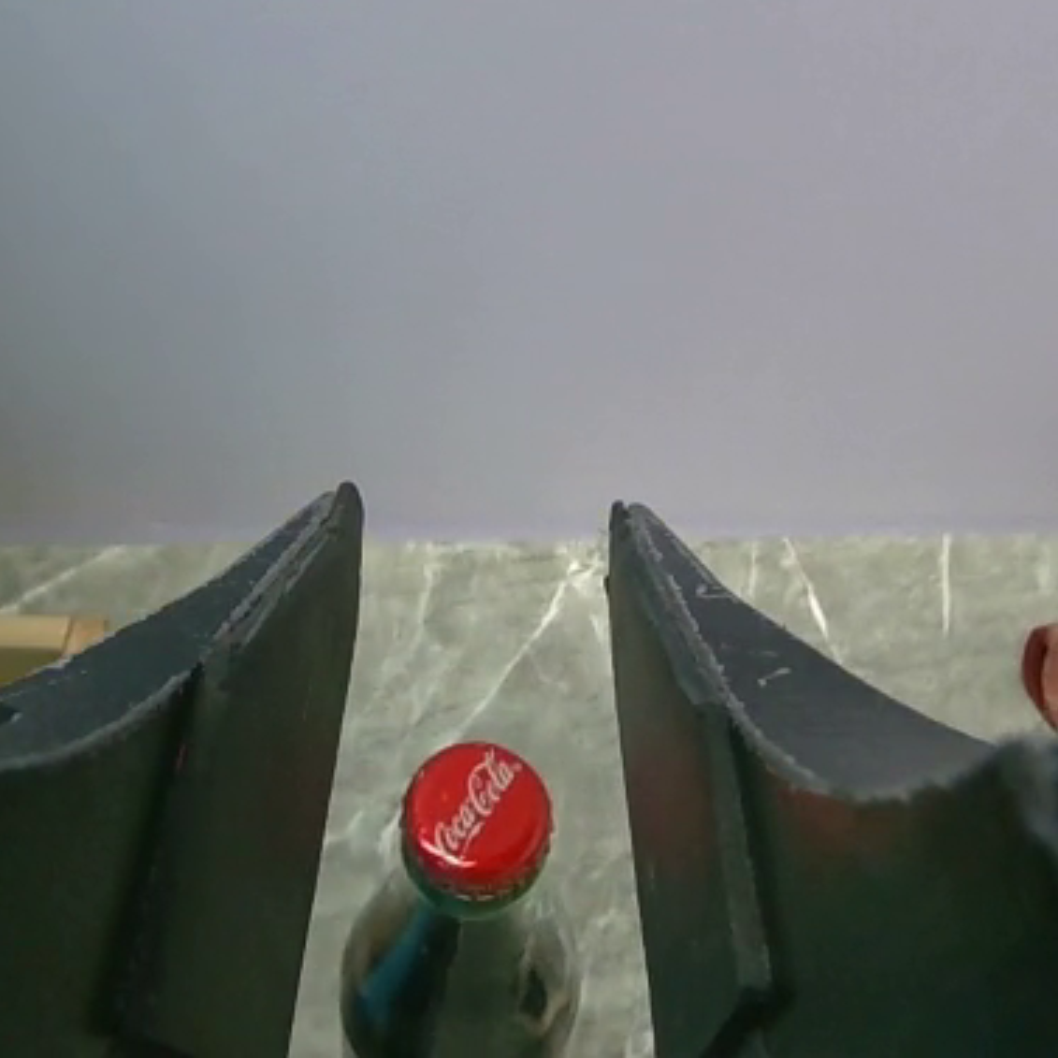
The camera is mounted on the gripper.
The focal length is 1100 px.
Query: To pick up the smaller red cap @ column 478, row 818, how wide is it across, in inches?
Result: 1.1
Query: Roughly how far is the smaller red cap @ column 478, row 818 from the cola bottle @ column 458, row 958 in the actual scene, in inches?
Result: 2.2
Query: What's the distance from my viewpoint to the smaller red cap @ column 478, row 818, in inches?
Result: 7.7
